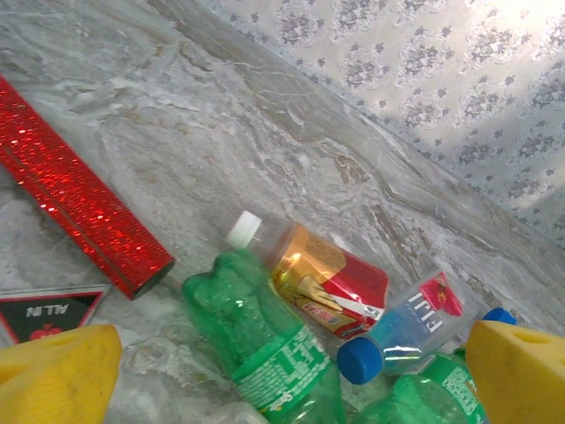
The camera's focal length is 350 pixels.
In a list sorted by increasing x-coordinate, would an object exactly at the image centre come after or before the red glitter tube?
after
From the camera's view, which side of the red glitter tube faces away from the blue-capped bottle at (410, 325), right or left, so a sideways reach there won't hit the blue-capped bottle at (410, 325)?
left
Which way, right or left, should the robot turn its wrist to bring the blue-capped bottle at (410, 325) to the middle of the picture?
right
